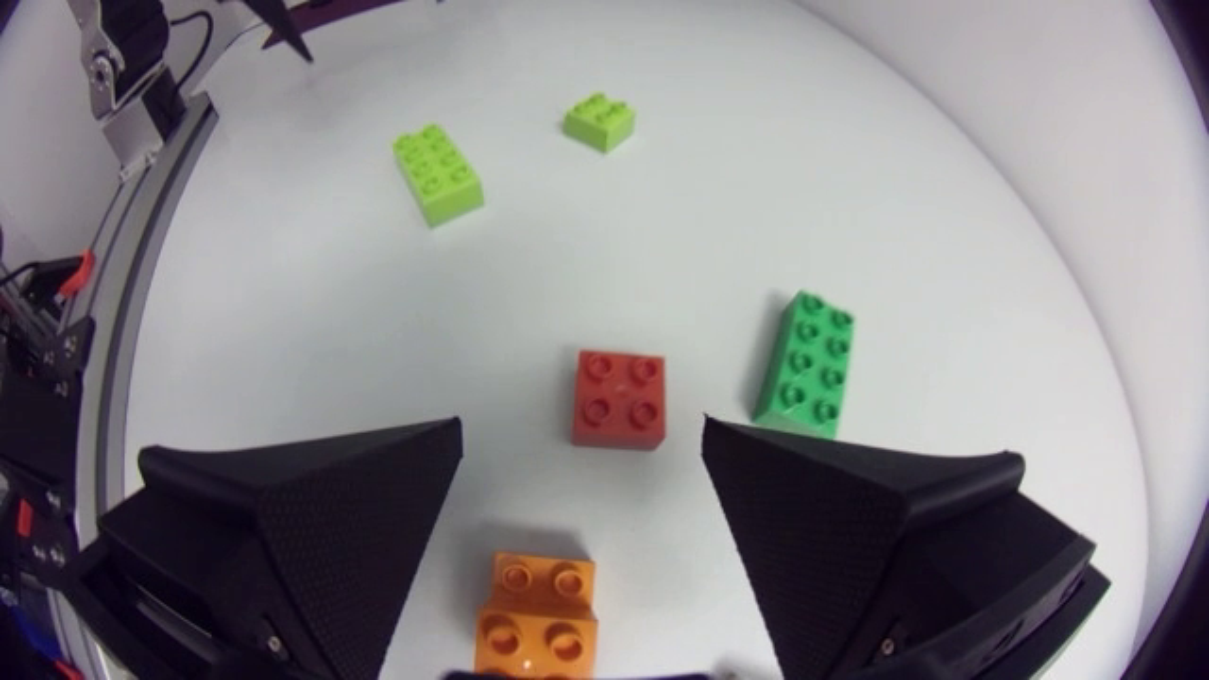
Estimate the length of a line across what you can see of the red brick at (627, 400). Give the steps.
Physical span: about 3.1 cm
Edge pixels: (575, 397), (665, 403)
Span in pixels = sqrt((665 - 575)^2 + (403 - 397)^2) = 90 px
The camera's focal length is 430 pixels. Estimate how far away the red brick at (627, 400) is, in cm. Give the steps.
Depth = focal length * physical span / span in pixels = 430 * 3.1 / 90 = 14.8 cm
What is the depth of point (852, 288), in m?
0.206
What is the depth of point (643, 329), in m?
0.184
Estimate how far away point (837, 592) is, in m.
0.052
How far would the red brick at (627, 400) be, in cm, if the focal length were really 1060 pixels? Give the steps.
Depth = focal length * physical span / span in pixels = 1060 * 3.1 / 90 = 36.5 cm
